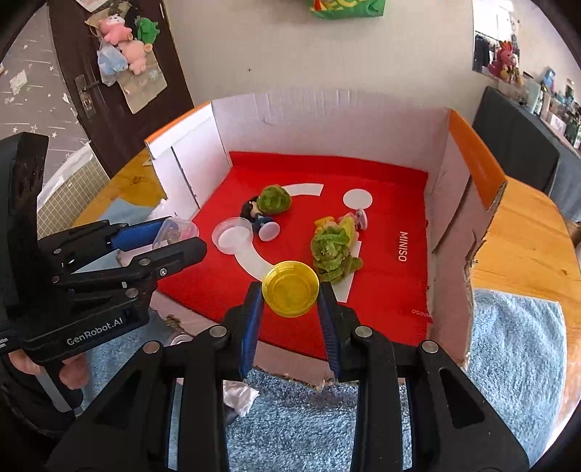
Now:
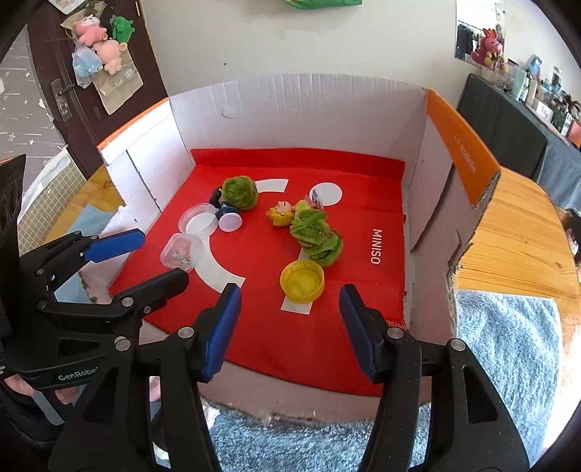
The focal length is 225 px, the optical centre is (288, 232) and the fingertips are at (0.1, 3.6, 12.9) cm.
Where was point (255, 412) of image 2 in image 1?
[309, 381]
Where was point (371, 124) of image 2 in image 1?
[399, 138]
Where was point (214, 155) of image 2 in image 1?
[252, 158]
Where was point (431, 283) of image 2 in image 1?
[450, 279]
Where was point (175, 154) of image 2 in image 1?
[215, 154]
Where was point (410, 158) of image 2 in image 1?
[433, 169]
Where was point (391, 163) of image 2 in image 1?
[416, 174]
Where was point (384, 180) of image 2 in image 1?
[410, 188]
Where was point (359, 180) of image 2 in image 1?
[388, 187]
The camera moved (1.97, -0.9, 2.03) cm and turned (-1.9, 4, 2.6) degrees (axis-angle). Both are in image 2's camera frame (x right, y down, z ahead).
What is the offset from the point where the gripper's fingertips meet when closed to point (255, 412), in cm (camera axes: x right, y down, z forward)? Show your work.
Match in image 1: (309, 381)
Lens distortion: too large to triangulate
Depth ≈ 7.2 cm
Right of the camera ≈ -1.4 cm
Down from the camera ≈ 7.7 cm
From the fingertips = (right, down, depth) - fingertips = (-1.4, 7.7, 7.2) - (0.1, 3.6, 12.9) = (-1.5, 4.1, -5.7) cm
Is that point where the fingertips would close? no
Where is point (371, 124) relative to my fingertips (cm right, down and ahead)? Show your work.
Match in image 1: (399, 138)
Lens distortion: too large to triangulate
Depth ≈ 17.7 cm
Right of the camera ≈ 7.5 cm
Down from the camera ≈ -9.8 cm
From the fingertips = (right, down, depth) - fingertips = (7.5, -9.8, 17.7) - (0.1, 3.6, 12.9) = (7.4, -13.4, 4.8) cm
Is that point where the fingertips would close? no
